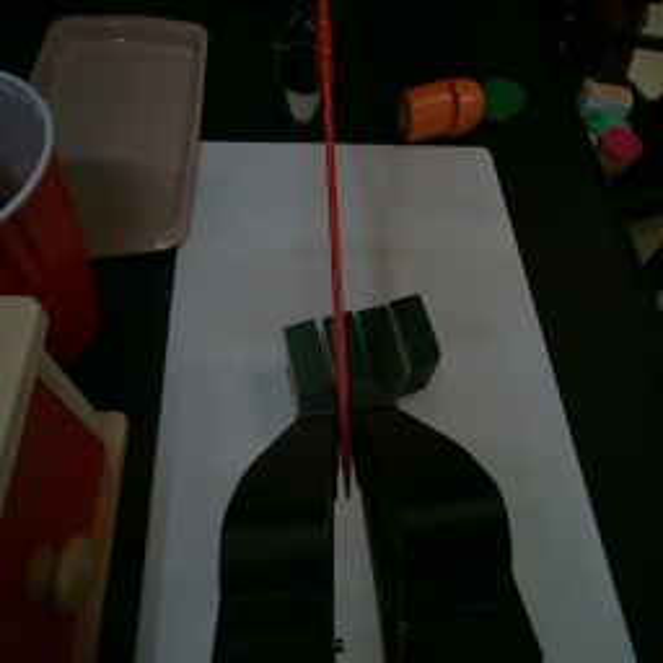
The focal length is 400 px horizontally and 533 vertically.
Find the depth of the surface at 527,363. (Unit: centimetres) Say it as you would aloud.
Twenty-six centimetres

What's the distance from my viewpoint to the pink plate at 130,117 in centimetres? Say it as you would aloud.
Thirty-three centimetres

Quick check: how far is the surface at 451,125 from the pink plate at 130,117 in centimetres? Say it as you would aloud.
Twenty-seven centimetres

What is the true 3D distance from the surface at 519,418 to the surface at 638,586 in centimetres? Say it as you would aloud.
Nine centimetres

